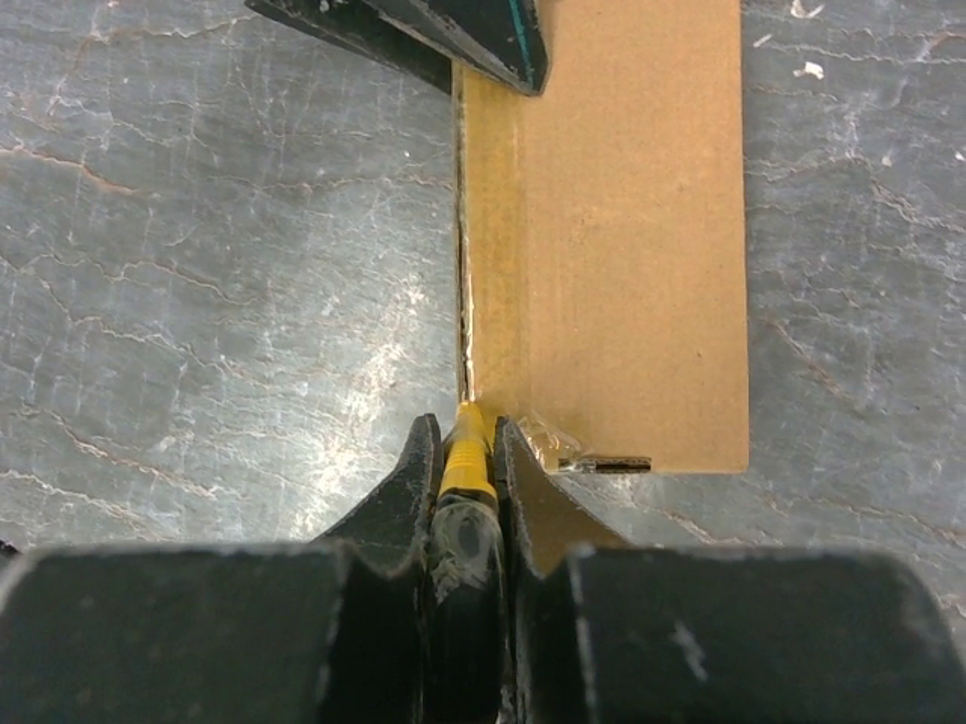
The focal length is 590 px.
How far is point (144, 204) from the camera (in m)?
0.273
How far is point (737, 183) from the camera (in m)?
0.194
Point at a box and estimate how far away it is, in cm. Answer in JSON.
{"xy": [601, 199], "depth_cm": 19.6}
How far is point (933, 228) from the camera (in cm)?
22.6
